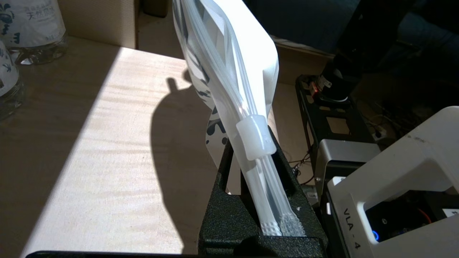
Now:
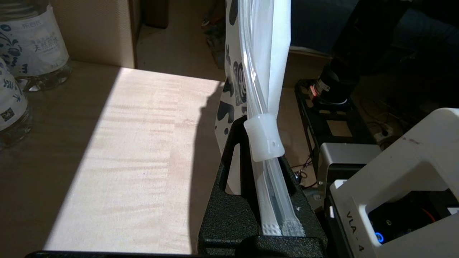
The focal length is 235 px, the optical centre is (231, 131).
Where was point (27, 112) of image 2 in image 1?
[18, 86]
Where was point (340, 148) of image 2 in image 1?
[339, 146]
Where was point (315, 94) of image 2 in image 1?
[316, 90]
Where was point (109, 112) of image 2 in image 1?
[107, 92]
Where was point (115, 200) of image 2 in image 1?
[112, 184]
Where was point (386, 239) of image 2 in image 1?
[382, 238]
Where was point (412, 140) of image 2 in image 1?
[418, 138]
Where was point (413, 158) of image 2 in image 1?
[418, 157]
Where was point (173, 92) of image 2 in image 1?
[176, 76]
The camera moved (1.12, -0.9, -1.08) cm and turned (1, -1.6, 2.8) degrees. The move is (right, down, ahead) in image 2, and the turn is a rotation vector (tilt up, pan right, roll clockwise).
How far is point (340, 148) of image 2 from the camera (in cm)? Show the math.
Same point in image 1: (339, 146)
Lens distortion: small
With the camera's turn undone = (339, 146) rotated by (-1, 1.6, -2.8) degrees = (348, 145)
Disparity in x = 348 - 340 = 8 px, too small to triangulate
Estimated depth ≈ 46.7 cm
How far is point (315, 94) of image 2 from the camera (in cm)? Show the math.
Same point in image 1: (316, 90)
Lens distortion: small
With the camera's turn undone = (316, 90) rotated by (-1, 1.6, -2.8) degrees = (321, 90)
Disparity in x = 321 - 315 = 6 px, too small to triangulate
Estimated depth ≈ 56.0 cm
